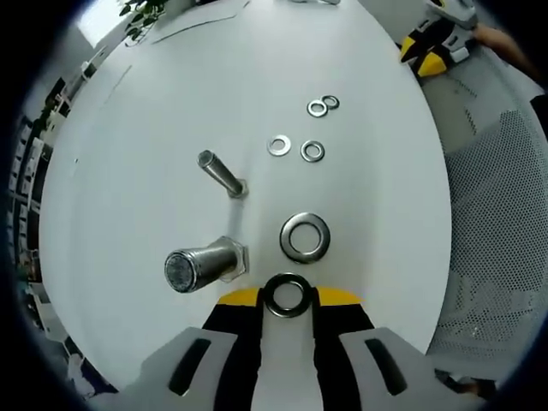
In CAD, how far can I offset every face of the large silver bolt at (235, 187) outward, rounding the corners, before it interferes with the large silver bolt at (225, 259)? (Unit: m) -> 0.030
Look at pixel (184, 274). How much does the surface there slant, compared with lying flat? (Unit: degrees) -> 5
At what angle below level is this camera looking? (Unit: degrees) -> 79
